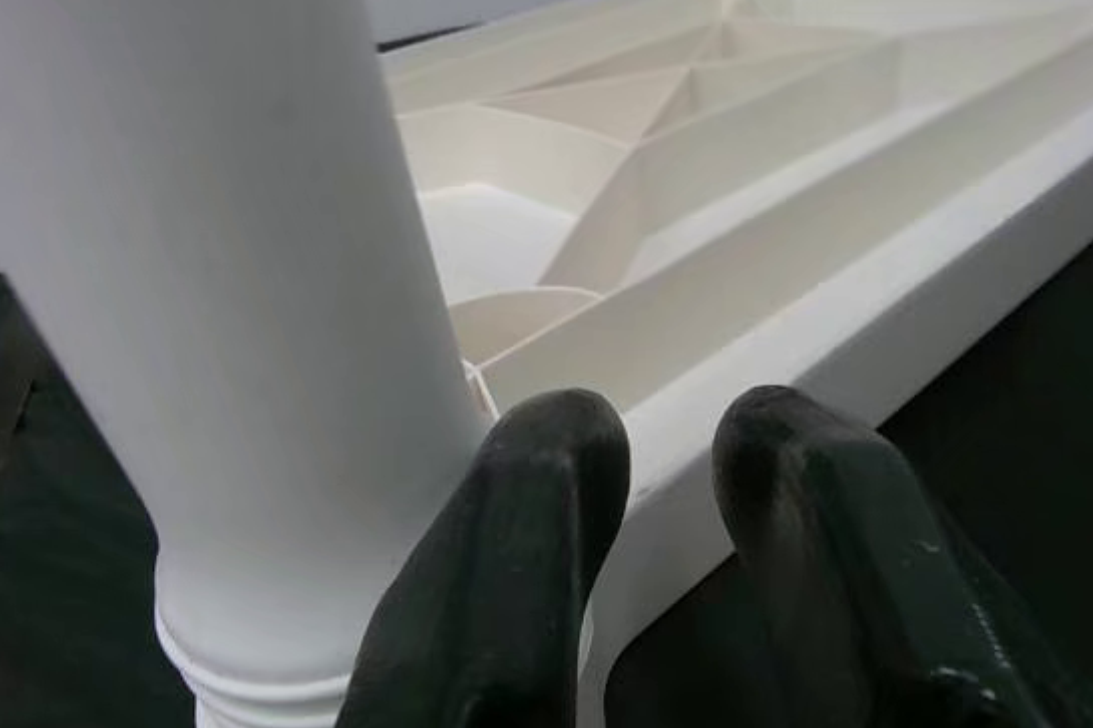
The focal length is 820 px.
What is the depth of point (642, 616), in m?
0.130
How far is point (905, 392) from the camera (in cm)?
18.0
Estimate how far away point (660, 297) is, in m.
0.154
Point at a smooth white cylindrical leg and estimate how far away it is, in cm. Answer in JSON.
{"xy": [181, 167], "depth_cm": 6.6}
